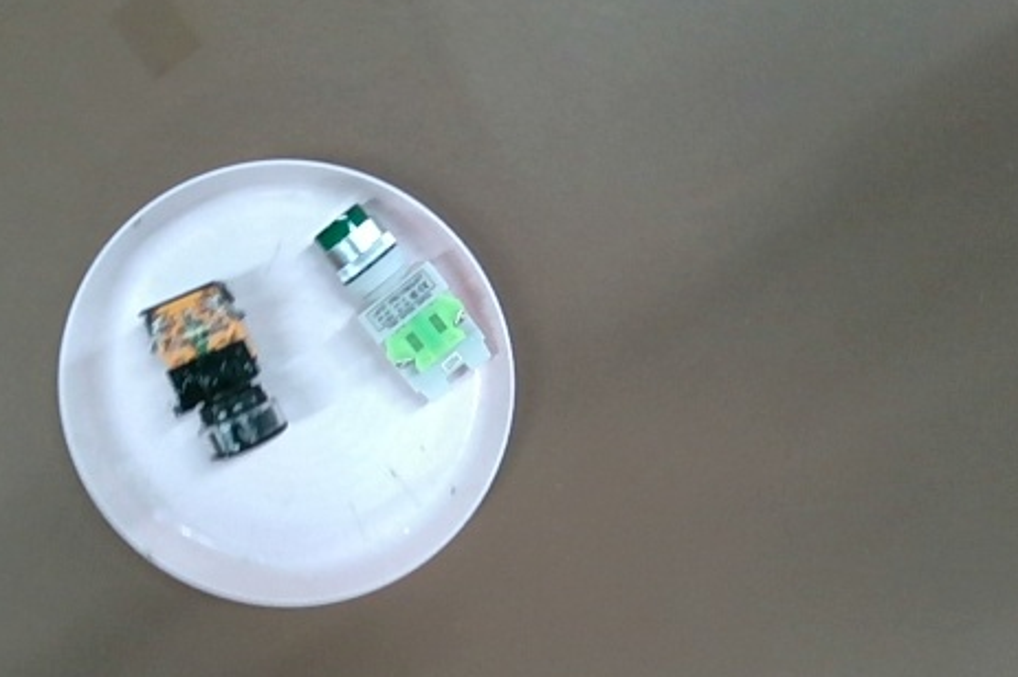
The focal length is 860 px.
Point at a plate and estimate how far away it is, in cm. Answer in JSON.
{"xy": [350, 500], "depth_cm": 37.8}
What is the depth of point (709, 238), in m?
0.374
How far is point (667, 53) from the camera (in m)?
0.357
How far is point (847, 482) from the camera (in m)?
0.405
